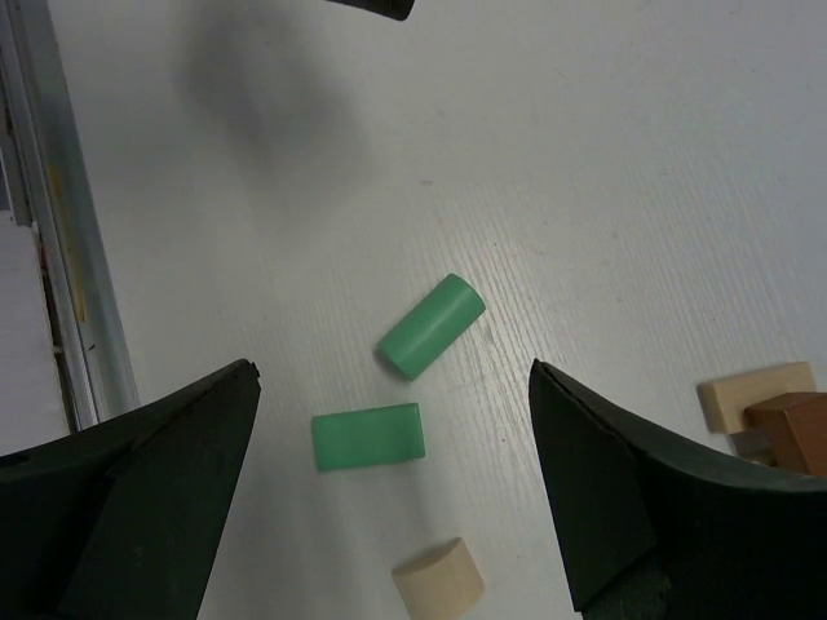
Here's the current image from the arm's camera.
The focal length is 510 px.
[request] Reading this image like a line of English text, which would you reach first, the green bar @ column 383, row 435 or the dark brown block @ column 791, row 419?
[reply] the green bar
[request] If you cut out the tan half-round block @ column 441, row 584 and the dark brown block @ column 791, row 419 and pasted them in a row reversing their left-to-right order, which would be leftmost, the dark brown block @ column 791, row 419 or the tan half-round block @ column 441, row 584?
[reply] the dark brown block
